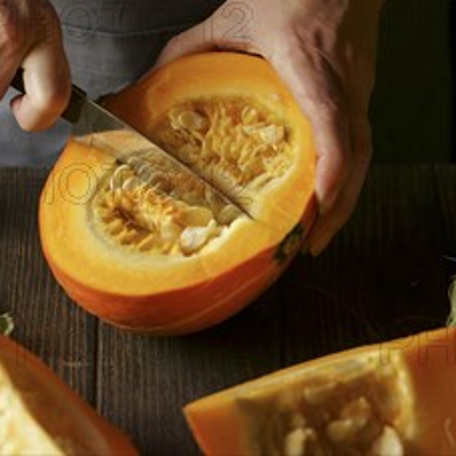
Distance of the kitchen knife near (131, 147) relative to the halved squash near (173, 215) (metres)?

0.05m

Distance of the surface at (230, 25) relative to the surface at (268, 346) (metres)?

0.18m

Distance of the surface at (105, 71) relative to the surface at (276, 31) (metres)?

0.20m

Estimate the camera's range to the halved squash near (173, 215). Use metres.

1.31m

The kitchen knife near (131, 147) is how far from the camera (metres)?

1.33m

